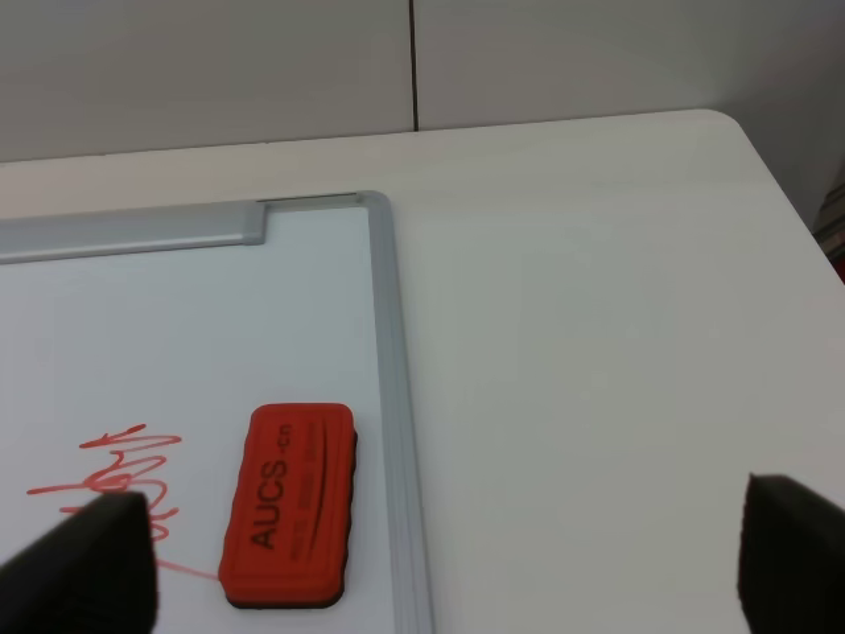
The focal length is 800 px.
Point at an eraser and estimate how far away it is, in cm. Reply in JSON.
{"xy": [285, 551], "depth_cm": 37.4}
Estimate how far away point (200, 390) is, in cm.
47.4
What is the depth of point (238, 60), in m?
0.602
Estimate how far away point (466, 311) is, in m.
0.516
